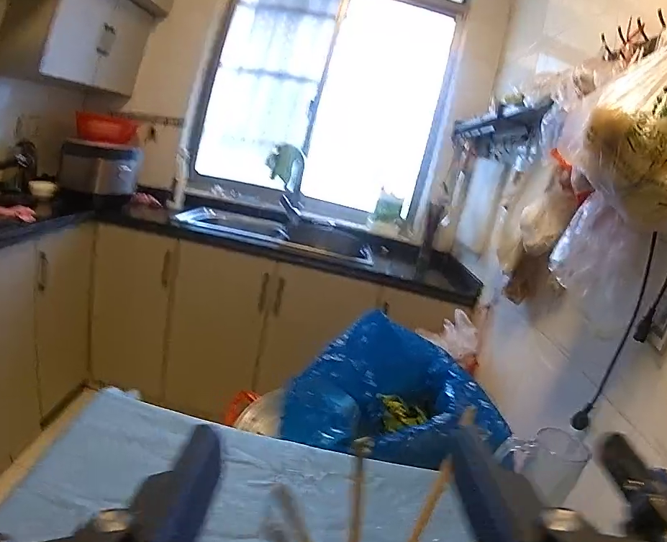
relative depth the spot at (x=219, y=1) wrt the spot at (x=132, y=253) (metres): 0.29
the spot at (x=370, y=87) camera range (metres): 1.97
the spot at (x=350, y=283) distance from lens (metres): 1.50
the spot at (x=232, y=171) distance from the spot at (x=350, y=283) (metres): 0.97
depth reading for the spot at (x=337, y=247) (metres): 1.64
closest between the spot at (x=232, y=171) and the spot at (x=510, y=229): spot at (x=510, y=229)
